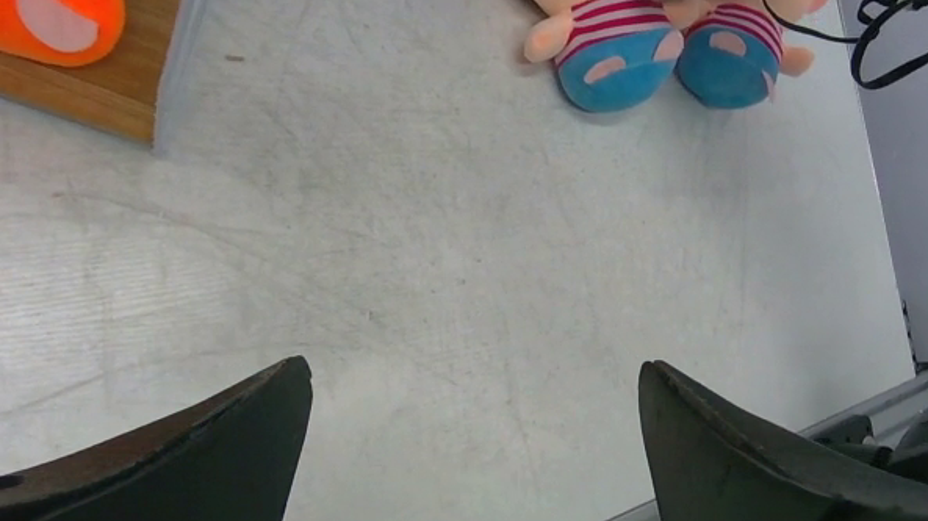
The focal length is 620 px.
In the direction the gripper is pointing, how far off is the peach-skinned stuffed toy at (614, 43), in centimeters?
Close to 34.6 cm.
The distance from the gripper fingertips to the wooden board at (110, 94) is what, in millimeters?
Distance is 278 mm.
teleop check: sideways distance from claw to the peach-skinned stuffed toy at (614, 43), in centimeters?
About 8.4 cm to the right.
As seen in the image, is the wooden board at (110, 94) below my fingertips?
No.
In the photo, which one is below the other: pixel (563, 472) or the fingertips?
In the photo, pixel (563, 472) is below the fingertips.
